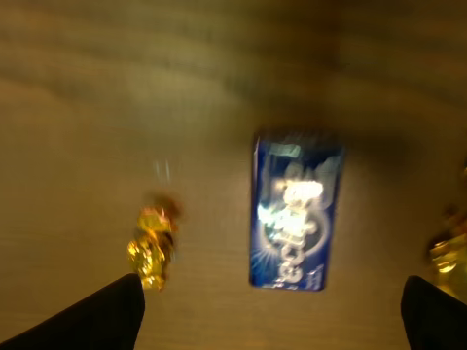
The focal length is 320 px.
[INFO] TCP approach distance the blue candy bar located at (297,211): 42 millimetres
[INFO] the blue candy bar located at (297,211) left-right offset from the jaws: Right by 8 millimetres
